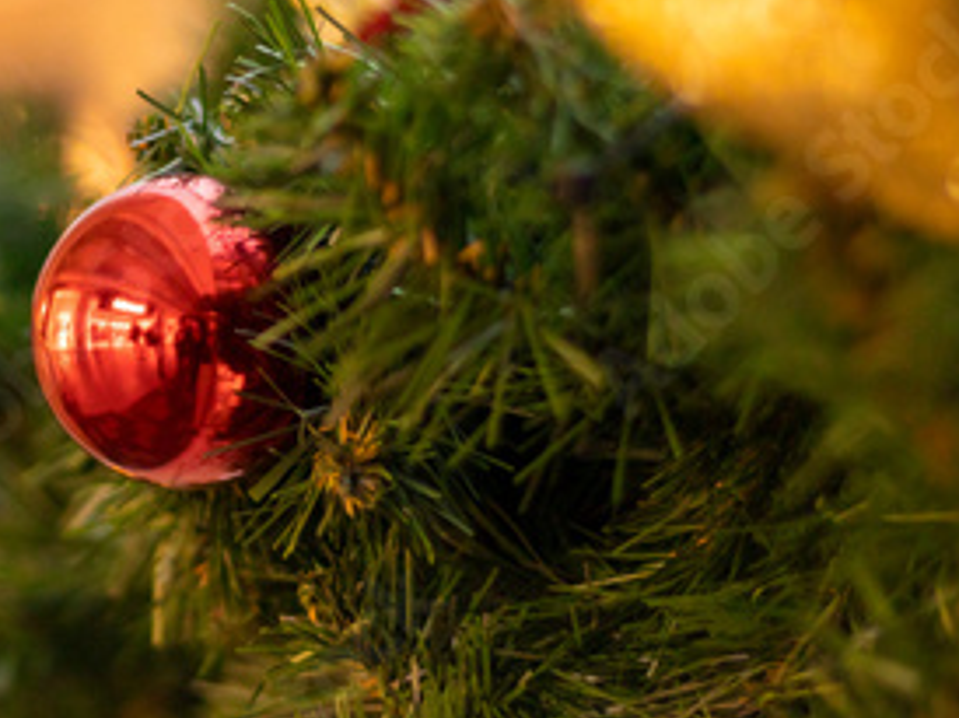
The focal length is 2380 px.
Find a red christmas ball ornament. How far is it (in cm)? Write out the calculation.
Position in the image: (159, 334)
Endpoints: (131, 187), (190, 485)
Span in pixels = sqrt((190 - 131)^2 + (485 - 187)^2) = 304 px
Actual span ≈ 6.0 cm
Distance from the camera = focal length * actual span / span in pixels = 2380 * 6.0 / 304 = 47.0 cm
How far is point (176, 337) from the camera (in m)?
0.468
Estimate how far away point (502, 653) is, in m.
0.484
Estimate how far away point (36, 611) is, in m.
0.620
